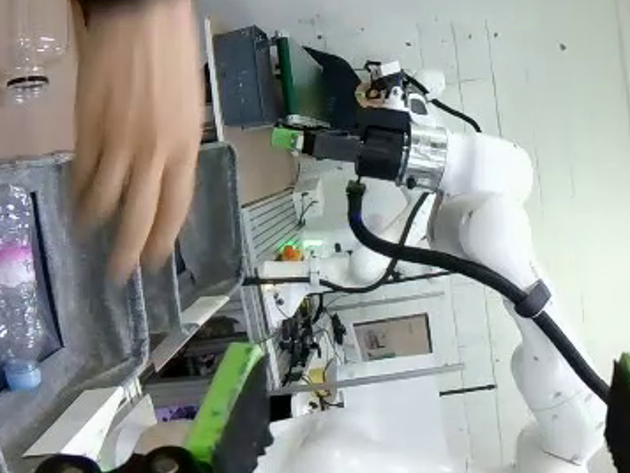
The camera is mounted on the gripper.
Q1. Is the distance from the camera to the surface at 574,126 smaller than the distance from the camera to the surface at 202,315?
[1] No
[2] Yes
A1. 1

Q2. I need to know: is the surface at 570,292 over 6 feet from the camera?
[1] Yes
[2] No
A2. 1

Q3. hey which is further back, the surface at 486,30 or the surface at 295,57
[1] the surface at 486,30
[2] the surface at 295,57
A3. 1

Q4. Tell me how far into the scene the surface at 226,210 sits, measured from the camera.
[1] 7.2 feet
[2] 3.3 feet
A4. 2

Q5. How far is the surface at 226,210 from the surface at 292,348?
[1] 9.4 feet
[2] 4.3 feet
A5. 2

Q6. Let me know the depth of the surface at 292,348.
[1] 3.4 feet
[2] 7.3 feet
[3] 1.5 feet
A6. 2

